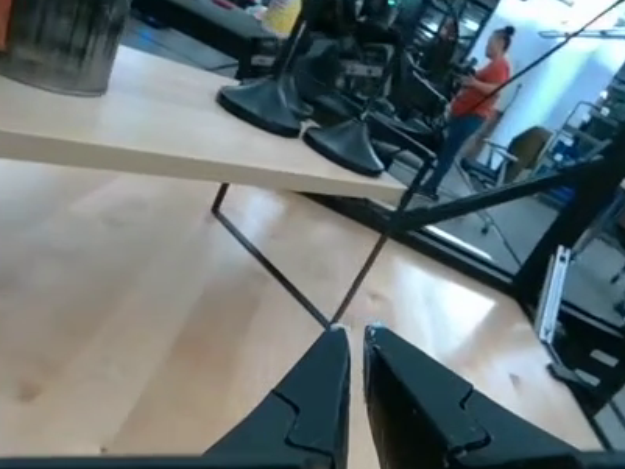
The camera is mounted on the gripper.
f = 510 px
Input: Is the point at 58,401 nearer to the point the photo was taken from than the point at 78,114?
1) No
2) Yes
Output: 1
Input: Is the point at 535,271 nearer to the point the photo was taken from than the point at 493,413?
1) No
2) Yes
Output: 1
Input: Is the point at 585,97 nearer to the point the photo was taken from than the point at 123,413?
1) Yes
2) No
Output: 2
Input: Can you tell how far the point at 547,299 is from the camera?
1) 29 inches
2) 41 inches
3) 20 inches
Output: 1
